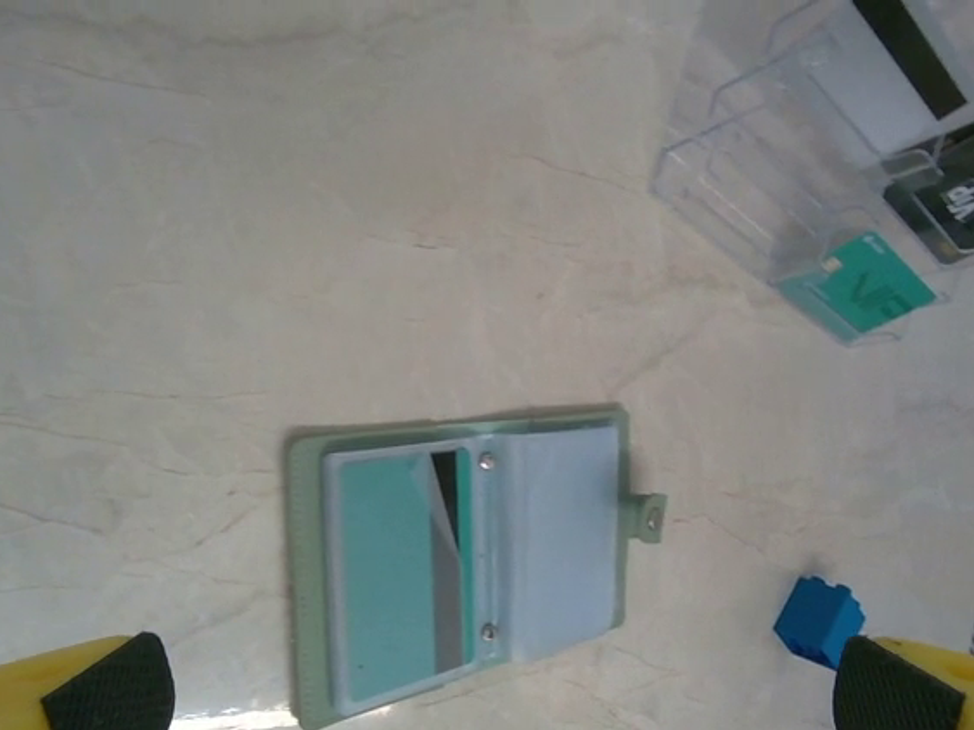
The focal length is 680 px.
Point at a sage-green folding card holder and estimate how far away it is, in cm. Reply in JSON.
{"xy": [459, 549], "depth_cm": 26.1}
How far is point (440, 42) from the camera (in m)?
0.248
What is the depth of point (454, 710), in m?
0.278
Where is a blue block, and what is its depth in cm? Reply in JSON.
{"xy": [820, 618], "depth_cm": 39.4}
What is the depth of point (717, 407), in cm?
35.8
